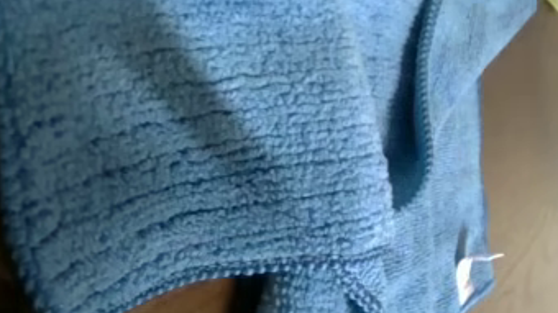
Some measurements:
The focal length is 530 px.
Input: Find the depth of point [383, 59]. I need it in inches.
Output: 7.5 in
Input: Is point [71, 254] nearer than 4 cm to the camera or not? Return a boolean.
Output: False
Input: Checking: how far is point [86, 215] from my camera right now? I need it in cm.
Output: 9.5 cm
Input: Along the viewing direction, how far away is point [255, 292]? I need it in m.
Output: 0.155 m
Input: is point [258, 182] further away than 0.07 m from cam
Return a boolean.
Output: True
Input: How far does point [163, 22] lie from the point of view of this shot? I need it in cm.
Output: 10.2 cm
